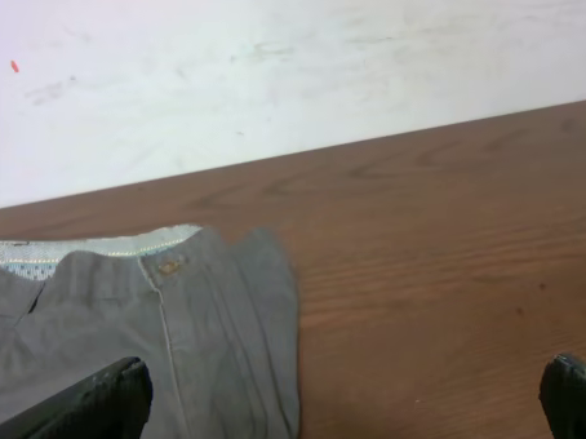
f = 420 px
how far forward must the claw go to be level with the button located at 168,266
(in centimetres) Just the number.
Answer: 20.9
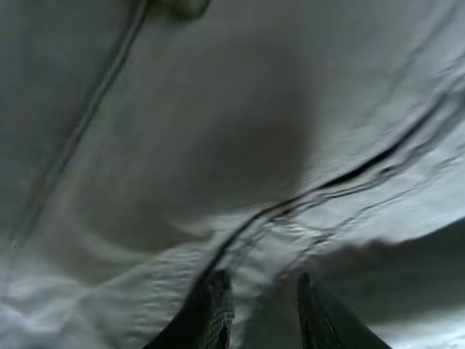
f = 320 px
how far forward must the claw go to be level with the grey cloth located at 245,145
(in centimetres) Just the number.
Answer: 2.0
